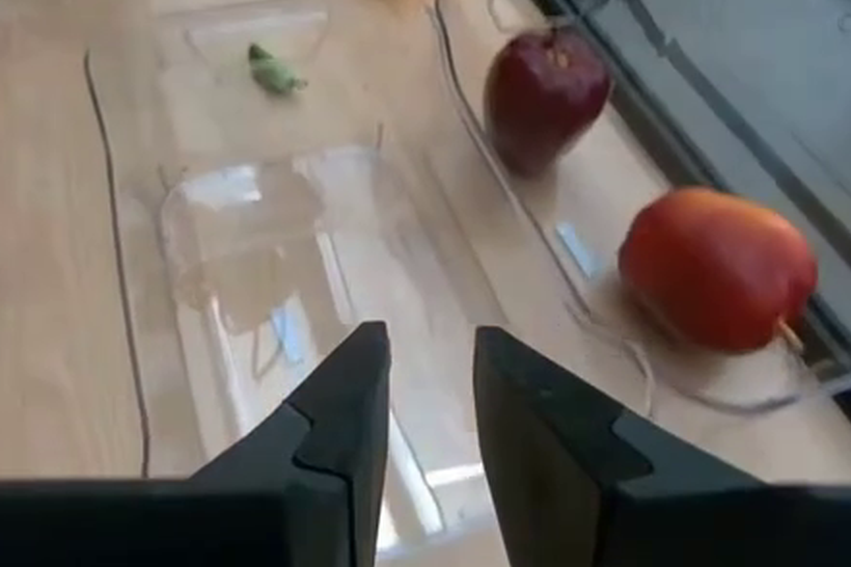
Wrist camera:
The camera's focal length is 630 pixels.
Does the red apple at (549, 78) fit in 10 cm of space side to side? (Y/N)
Answer: Y
In this picture, how far from the camera is the red apple at (549, 78)? Tell me briefly.
Answer: It's 34.1 cm away.
